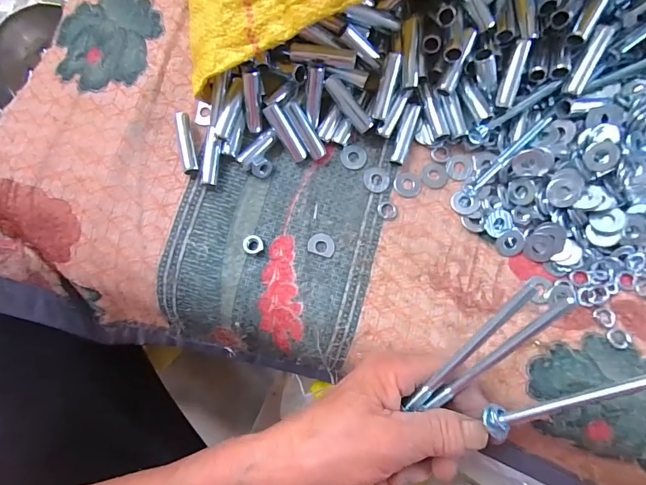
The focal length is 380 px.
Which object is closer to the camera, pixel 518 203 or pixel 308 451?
pixel 308 451

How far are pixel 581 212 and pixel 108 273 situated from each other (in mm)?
324

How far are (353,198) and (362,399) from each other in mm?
133

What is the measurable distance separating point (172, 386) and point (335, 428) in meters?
0.58

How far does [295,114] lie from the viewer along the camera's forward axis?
260mm

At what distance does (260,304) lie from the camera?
25.7 cm

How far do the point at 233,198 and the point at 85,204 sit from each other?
10.2cm

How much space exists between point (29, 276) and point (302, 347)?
0.663ft

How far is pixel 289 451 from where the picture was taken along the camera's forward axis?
0.20 meters

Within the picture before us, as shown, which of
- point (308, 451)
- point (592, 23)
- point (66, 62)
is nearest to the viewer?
point (308, 451)

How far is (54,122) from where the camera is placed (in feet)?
0.87

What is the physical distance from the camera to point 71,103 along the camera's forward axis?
0.880 feet

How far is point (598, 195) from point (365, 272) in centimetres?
15.7

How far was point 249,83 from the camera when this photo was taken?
0.811 feet

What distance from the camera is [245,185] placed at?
271 mm

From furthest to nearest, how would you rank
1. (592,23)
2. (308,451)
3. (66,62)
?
1. (66,62)
2. (592,23)
3. (308,451)

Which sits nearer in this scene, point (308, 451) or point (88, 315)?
point (308, 451)

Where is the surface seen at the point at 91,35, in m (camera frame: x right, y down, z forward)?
(-0.180, -0.160, 0.283)

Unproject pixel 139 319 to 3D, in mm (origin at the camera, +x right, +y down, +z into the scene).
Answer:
(-149, 63, 299)

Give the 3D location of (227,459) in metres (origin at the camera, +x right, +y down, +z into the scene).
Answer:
(-0.053, 0.120, 0.208)

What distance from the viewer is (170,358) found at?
66.4 cm

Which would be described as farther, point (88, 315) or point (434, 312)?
point (88, 315)

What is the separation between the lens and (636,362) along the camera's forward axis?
26.4 cm
